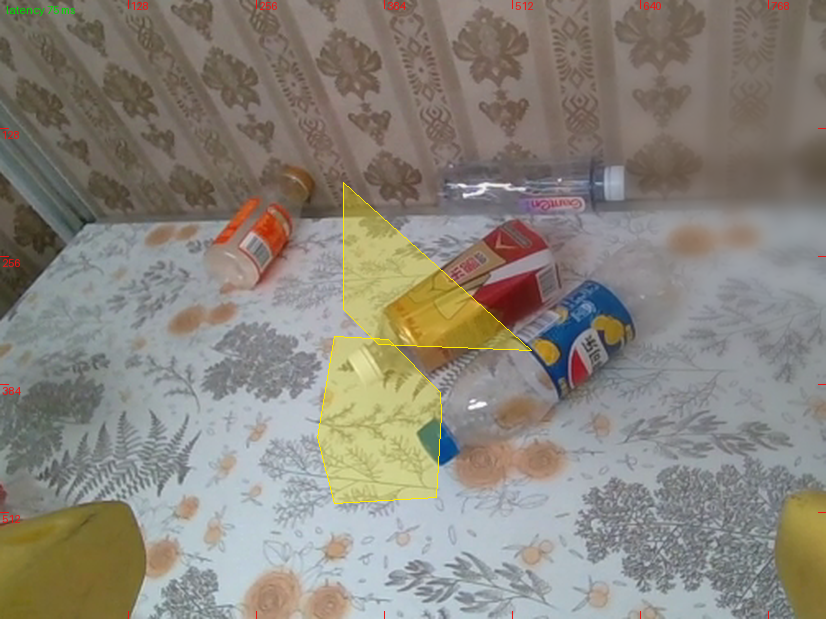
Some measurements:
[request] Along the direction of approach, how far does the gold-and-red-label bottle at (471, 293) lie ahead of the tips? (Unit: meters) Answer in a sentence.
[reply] In the gripper's forward direction, the gap from the tips to the gold-and-red-label bottle at (471, 293) measures 0.381 meters.
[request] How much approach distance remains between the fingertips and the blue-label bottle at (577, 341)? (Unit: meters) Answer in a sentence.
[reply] In the gripper's forward direction, the gap from the tips to the blue-label bottle at (577, 341) measures 0.322 meters.
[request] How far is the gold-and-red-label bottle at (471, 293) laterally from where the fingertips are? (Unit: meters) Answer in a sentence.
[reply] To be in line with the gold-and-red-label bottle at (471, 293), the fingertips should slide 0.018 meters right.
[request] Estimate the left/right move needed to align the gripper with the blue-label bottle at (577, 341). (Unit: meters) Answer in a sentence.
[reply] The horizontal offset in the image from the tool tip to the blue-label bottle at (577, 341) is 0.090 meters right.
